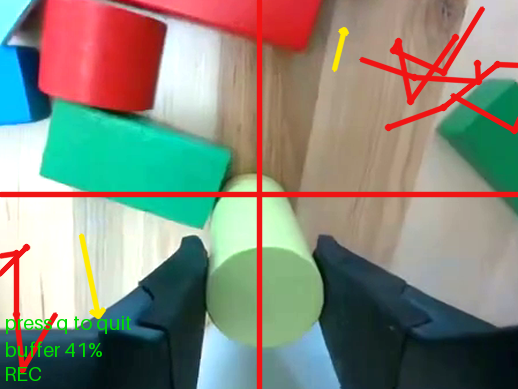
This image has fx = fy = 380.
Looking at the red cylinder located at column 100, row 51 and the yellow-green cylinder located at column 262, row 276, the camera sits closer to the yellow-green cylinder.
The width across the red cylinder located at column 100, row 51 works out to 0.036 m.
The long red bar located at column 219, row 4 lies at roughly 0.109 m from the camera.
